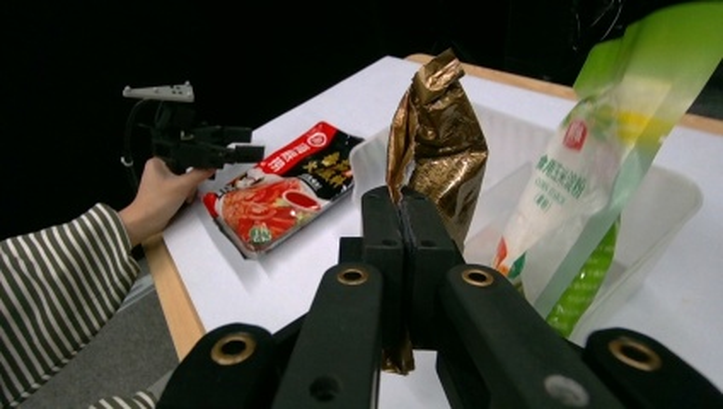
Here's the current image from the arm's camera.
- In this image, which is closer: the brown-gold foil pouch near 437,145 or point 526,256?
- The brown-gold foil pouch near 437,145.
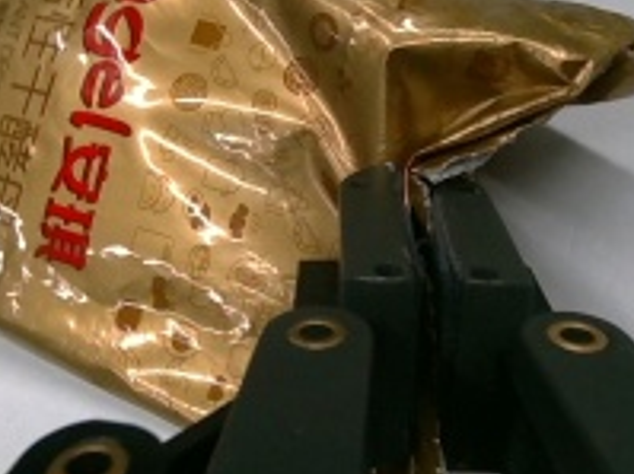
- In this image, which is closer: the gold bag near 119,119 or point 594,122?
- The gold bag near 119,119.
